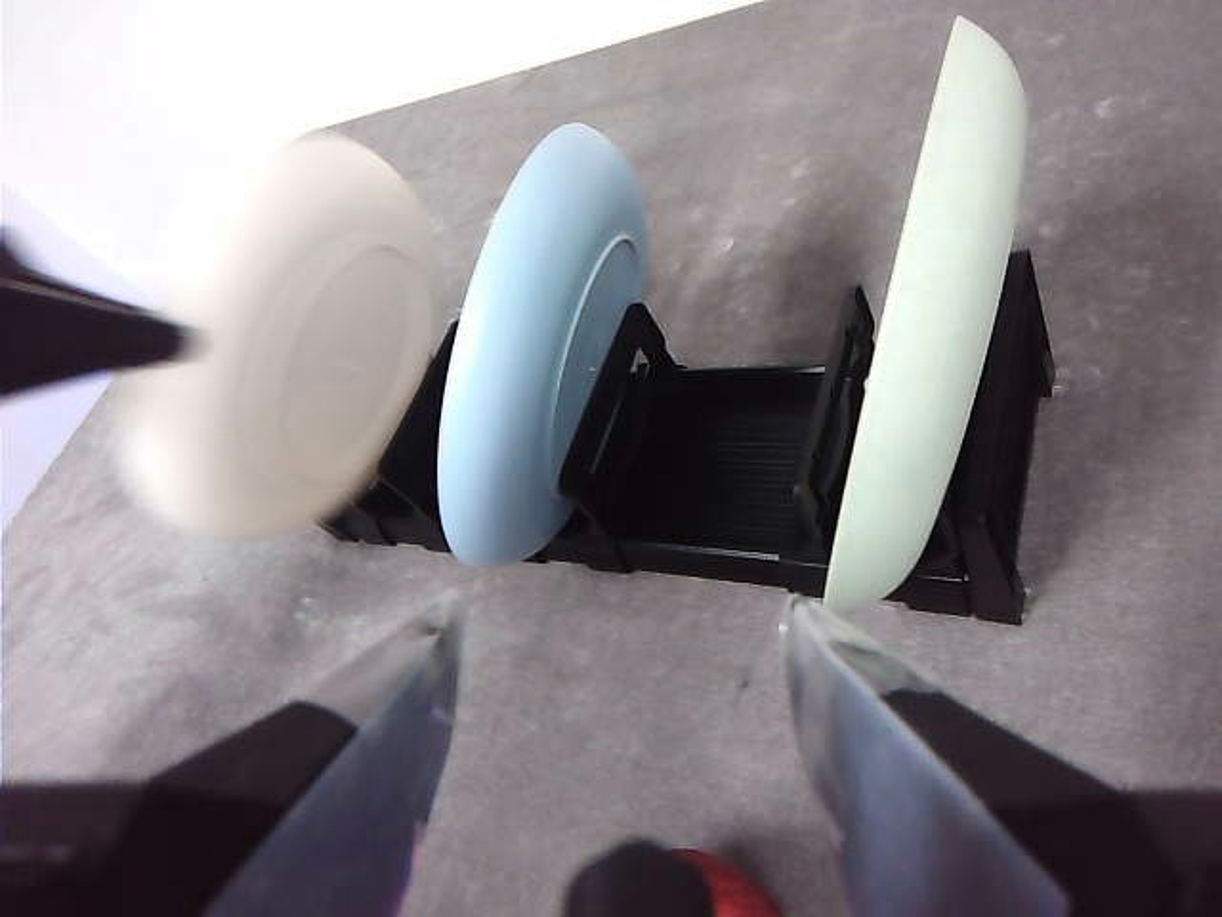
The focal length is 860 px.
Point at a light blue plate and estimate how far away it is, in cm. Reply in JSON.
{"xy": [558, 276], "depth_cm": 31.0}
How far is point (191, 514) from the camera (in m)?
0.35
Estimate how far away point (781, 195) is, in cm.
53.5
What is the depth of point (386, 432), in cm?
44.7
